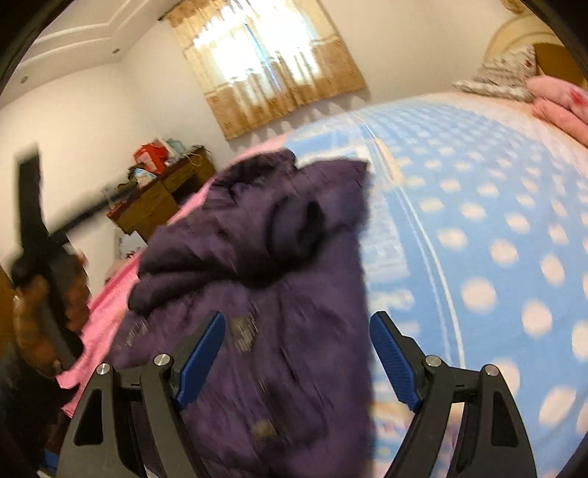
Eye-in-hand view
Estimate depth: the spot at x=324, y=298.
6.7 in.
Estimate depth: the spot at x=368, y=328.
5.6 in.
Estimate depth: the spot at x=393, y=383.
2.9 in.
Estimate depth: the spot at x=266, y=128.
77.5 in.
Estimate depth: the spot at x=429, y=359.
2.6 in.
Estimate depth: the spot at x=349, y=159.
13.8 in.
